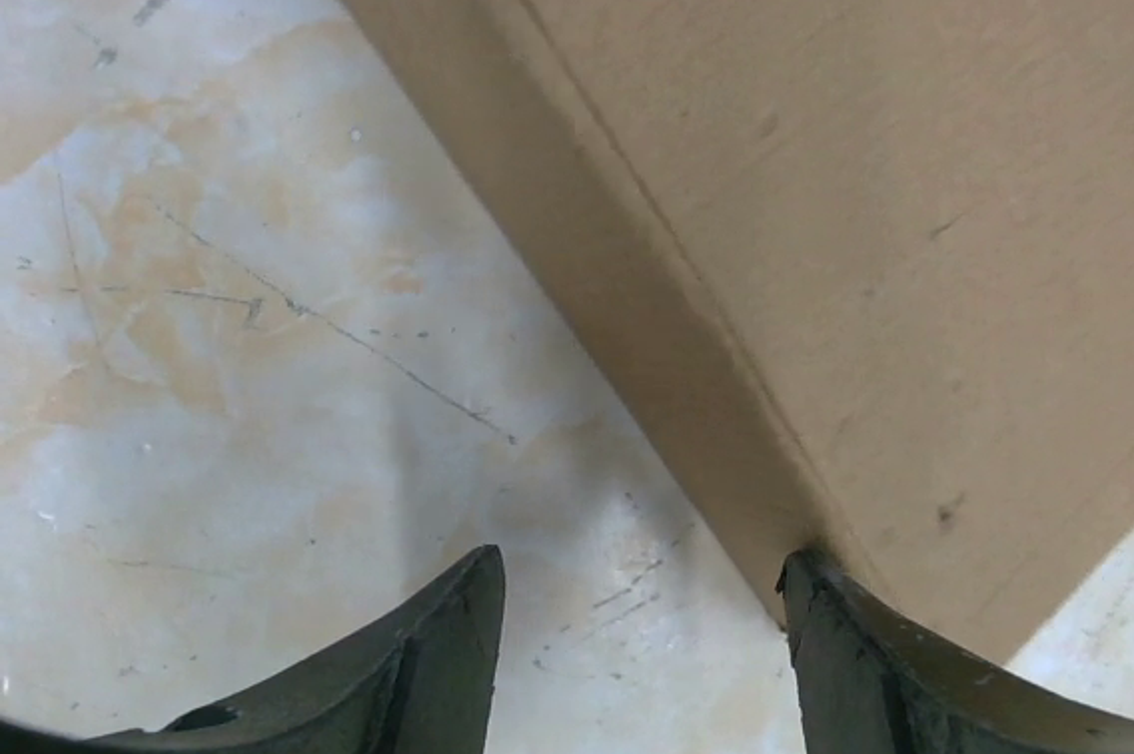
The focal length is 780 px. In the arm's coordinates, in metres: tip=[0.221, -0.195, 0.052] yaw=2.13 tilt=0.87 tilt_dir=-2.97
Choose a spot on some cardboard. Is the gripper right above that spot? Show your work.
Cardboard: at (915, 268)
Going straight down, the gripper lands at: (590, 539)
Gap right in the image ~ 0.038 m
Gap up in the image ~ 0.055 m
Image right, in the arm's axes = (cos(yaw), sin(yaw)) = (cos(2.13), sin(2.13)) = (-0.531, 0.848)
Image up, in the arm's axes = (-sin(yaw), cos(yaw)) = (-0.848, -0.531)
Move = gap right * image right + gap up * image up = 0.038 * (-0.531, 0.848) + 0.055 * (-0.848, -0.531) = (-0.067, 0.003) m
Goal = tip + move = (0.221, -0.195) + (-0.067, 0.003) = (0.154, -0.192) m
Length of the move = sqrt((-0.067)**2 + 0.003**2) = 0.067 m
Lined up (within 0.02 m)? 0.067 >= 0.02, so no
